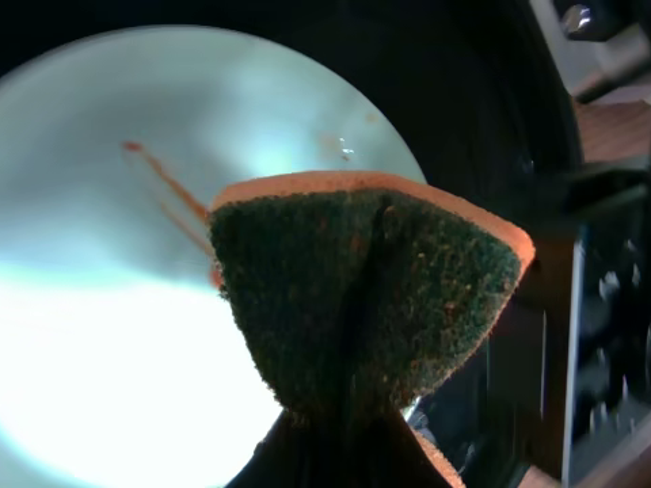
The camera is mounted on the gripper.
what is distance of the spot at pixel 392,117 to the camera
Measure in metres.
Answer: About 0.206 meters
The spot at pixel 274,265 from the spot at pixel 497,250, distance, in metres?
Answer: About 0.034 meters
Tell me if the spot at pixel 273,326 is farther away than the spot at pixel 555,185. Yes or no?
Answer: No
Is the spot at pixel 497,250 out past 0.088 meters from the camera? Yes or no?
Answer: No
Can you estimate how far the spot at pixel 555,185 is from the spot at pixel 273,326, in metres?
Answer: About 0.087 meters
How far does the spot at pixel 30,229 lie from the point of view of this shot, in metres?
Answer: About 0.156 meters
